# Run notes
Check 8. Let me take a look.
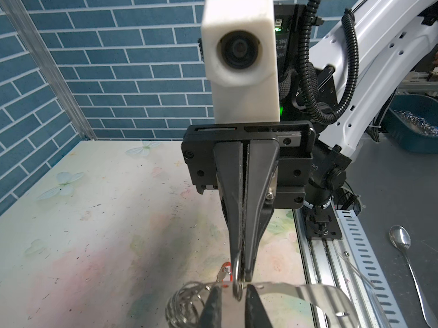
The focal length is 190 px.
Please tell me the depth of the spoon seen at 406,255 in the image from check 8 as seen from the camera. 330 mm.
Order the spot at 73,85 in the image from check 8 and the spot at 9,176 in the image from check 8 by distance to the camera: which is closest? The spot at 9,176 in the image from check 8.
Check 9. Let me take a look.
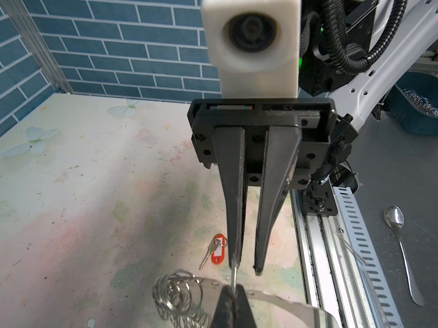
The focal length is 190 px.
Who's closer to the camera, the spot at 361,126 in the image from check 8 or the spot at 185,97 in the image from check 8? The spot at 361,126 in the image from check 8.
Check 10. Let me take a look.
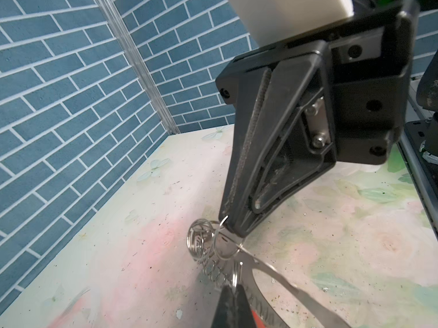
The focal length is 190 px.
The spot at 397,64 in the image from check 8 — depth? 280 mm.
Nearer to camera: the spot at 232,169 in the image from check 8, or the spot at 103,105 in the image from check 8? The spot at 232,169 in the image from check 8.
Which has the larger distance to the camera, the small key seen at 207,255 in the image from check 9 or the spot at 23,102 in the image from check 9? The spot at 23,102 in the image from check 9.
